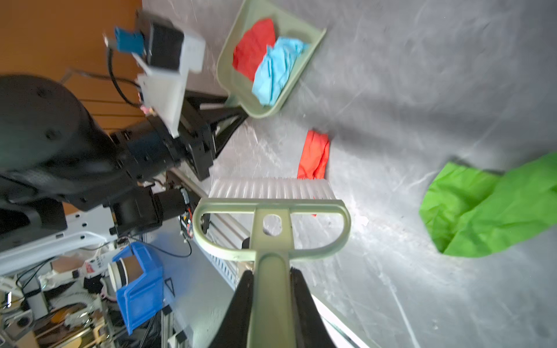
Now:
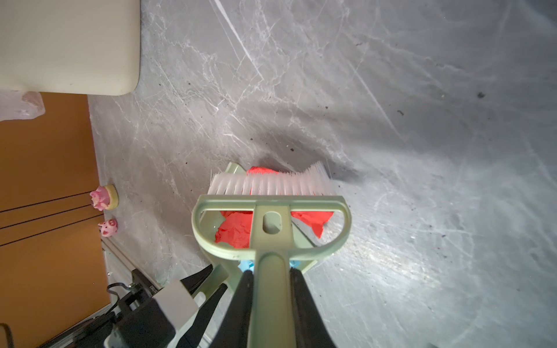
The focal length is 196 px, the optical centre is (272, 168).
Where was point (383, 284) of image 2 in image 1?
[410, 105]
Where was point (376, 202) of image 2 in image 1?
[418, 13]
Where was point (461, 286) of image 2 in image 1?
[495, 78]
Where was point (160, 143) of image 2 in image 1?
[206, 29]
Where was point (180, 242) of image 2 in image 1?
hidden
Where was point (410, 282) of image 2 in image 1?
[440, 92]
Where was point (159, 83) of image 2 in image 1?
out of view
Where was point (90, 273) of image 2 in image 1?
hidden
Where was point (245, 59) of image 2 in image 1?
out of view
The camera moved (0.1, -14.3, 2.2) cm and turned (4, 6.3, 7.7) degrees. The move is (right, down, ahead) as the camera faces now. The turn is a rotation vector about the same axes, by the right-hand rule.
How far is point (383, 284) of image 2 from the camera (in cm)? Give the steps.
Same point in image 1: (410, 105)
Lens distortion: small, but non-square pixels can throw off triangulation
Depth by eye ~ 16.1 cm
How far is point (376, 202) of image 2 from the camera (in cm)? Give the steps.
Same point in image 1: (418, 13)
Lens distortion: small, but non-square pixels can throw off triangulation
Depth by eye ~ 15.3 cm
